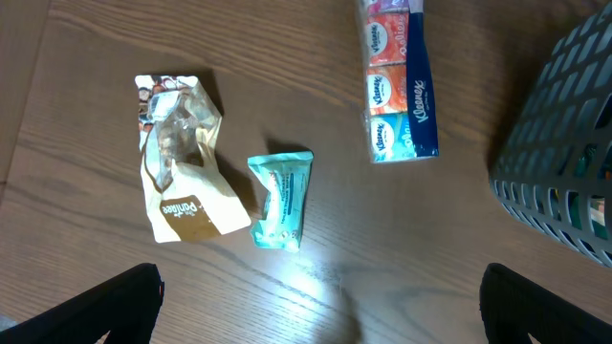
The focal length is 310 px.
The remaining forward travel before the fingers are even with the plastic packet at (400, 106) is 26.5 cm.
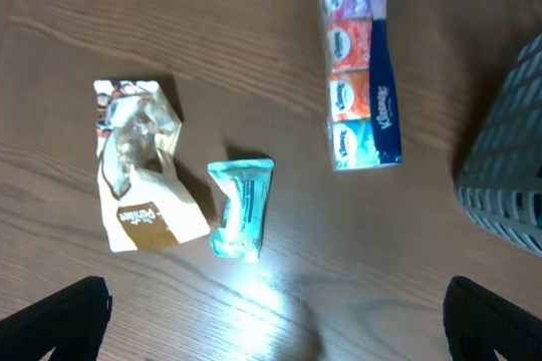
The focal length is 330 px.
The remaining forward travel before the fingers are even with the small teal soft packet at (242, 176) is 27.3 cm.
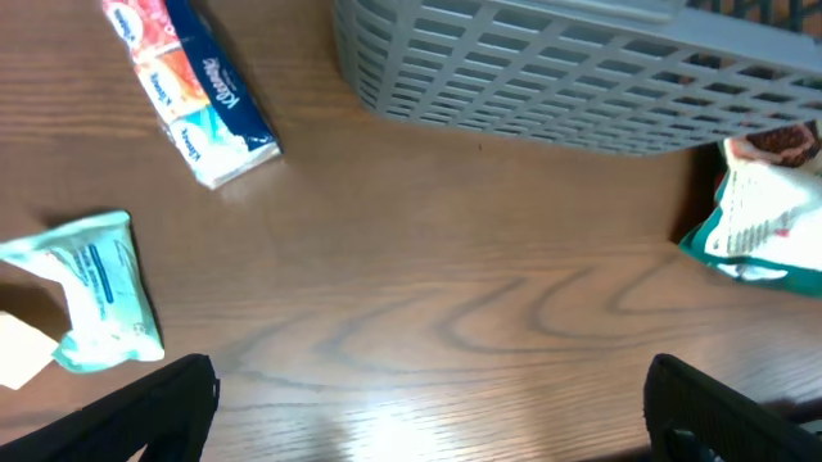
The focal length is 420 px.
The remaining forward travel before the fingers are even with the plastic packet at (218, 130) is 26.9 cm.
